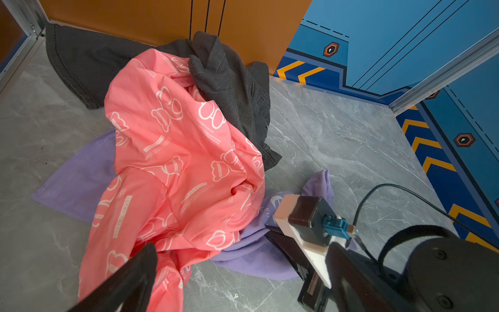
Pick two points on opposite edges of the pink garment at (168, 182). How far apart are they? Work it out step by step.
Physical size ≈ 19.3 cm
Opposite edges: (117, 175), (262, 196)
Apparent size = √((262 - 117)² + (196 - 175)²) = 147 px
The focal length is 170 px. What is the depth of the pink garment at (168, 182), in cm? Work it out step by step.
Depth = focal length · physical size / apparent size = 170 · 19.3 / 147 = 22.3 cm
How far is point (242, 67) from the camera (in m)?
0.325
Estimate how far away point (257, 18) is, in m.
0.446
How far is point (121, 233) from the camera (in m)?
0.177
